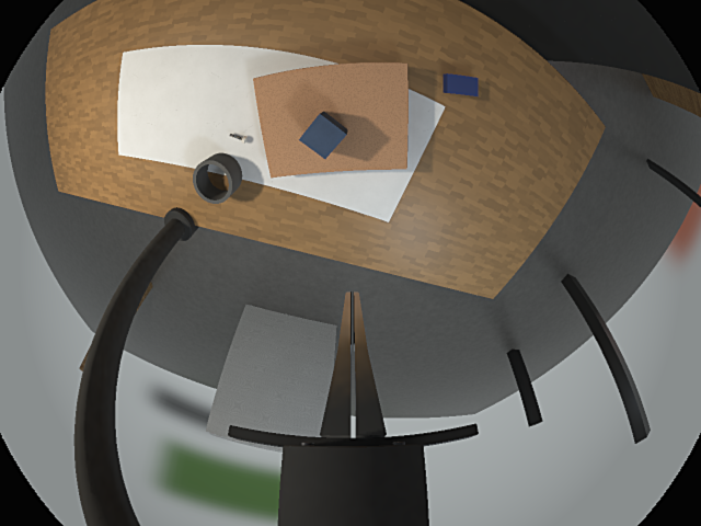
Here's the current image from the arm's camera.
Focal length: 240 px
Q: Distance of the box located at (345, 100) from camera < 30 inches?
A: yes
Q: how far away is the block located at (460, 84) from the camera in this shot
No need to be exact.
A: 12 inches
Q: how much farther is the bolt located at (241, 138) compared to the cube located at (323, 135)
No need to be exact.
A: 3 inches
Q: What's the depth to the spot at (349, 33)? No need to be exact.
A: 10 inches
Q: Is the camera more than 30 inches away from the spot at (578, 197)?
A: yes
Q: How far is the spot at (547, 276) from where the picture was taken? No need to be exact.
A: 62 inches
